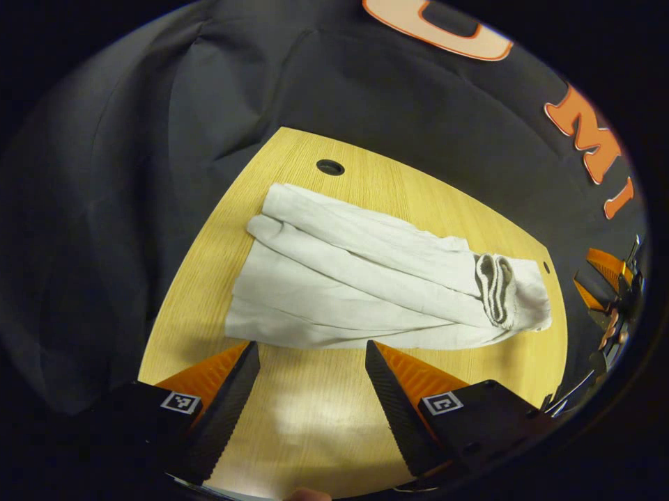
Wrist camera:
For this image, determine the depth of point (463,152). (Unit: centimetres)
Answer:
41.8 cm
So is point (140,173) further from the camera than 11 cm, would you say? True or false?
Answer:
true
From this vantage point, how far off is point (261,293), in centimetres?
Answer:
22.2 cm
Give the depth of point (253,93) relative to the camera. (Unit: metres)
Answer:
0.304 m
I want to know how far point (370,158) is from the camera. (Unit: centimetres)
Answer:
47.1 cm
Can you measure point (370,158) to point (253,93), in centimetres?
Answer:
30.4 cm
